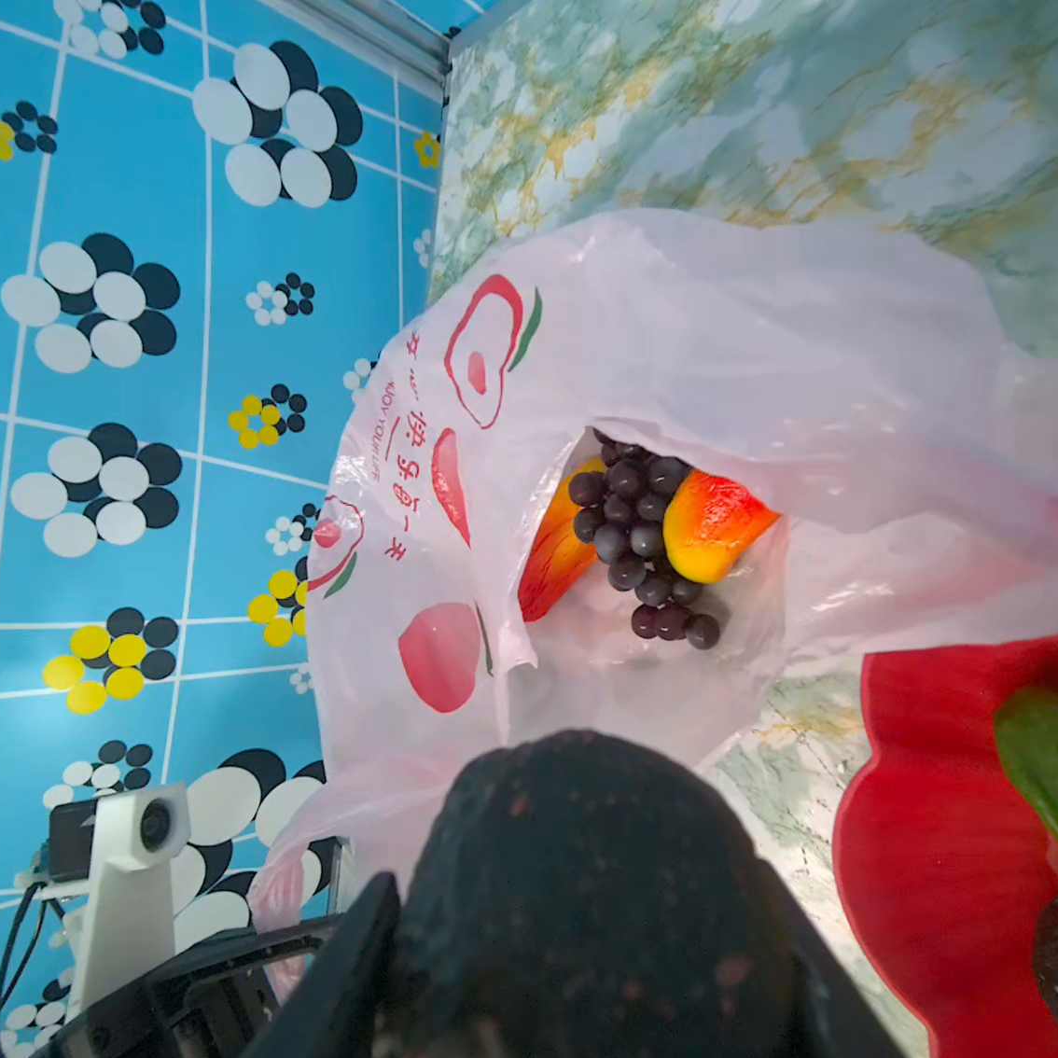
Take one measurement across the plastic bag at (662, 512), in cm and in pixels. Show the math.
True size: about 24.6 cm
Edges: (559, 230), (741, 729)
Apparent size = sqrt((741 - 559)^2 + (729 - 230)^2) = 531 px
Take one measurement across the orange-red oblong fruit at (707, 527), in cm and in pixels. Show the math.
True size: about 4.2 cm
Edges: (672, 499), (741, 554)
Apparent size = sqrt((741 - 672)^2 + (554 - 499)^2) = 88 px
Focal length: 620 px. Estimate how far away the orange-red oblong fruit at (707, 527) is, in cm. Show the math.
Depth = focal length * true size / apparent size = 620 * 4.2 / 88 = 29.6 cm
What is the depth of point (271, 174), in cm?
57.6
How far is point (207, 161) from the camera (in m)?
0.54
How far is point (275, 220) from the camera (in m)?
0.58
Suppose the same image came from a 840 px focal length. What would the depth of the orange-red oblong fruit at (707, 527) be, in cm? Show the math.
Depth = focal length * true size / apparent size = 840 * 4.2 / 88 = 40.1 cm
